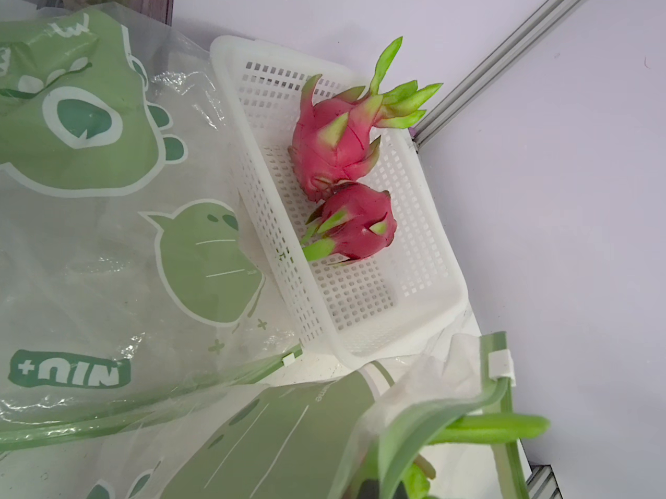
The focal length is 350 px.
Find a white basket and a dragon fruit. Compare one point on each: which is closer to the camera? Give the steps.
White basket: pixel (367, 308), depth ≈ 50.9 cm
Dragon fruit: pixel (353, 221), depth ≈ 42.6 cm
Comparison: 42.6 < 50.9
Closer to the camera: dragon fruit
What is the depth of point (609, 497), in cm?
65.3
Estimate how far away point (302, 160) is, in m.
0.444
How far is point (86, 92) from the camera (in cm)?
24.0
